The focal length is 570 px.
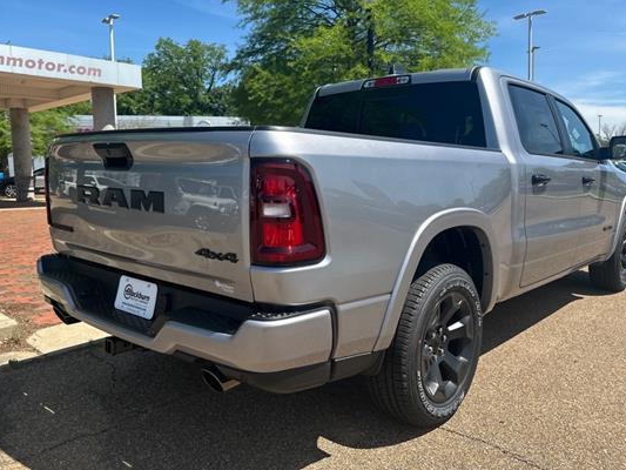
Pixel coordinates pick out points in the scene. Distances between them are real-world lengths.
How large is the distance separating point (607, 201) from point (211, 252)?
4140 millimetres

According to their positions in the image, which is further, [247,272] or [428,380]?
[428,380]

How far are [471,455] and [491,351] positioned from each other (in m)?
1.47

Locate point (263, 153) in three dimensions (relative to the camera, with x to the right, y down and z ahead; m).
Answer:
(-0.19, -0.32, 2.20)

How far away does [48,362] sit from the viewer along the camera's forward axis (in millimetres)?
4119

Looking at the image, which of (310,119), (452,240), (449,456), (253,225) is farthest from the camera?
(310,119)

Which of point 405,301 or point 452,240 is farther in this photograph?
point 452,240

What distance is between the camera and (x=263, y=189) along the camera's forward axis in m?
2.21

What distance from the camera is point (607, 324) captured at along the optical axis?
4.68 metres

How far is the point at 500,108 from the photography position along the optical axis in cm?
365

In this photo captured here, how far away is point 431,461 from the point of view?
270cm

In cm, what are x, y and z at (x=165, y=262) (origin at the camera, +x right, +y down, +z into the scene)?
(-67, 12, 260)

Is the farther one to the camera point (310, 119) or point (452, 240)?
point (310, 119)

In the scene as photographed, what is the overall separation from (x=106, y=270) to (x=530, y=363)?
2.78 meters

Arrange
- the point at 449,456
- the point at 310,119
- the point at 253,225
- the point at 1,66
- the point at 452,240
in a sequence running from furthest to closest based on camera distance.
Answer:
the point at 1,66
the point at 310,119
the point at 452,240
the point at 449,456
the point at 253,225

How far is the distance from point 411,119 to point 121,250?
7.08 feet

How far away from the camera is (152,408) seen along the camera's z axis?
334 cm

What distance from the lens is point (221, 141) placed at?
2.29m

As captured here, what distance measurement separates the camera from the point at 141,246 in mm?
2712

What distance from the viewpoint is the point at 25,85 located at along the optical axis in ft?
62.1

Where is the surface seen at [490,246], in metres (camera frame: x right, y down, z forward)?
(1.03, 0.06, 3.27)

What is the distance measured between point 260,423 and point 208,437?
29 cm

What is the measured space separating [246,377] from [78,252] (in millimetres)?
1493
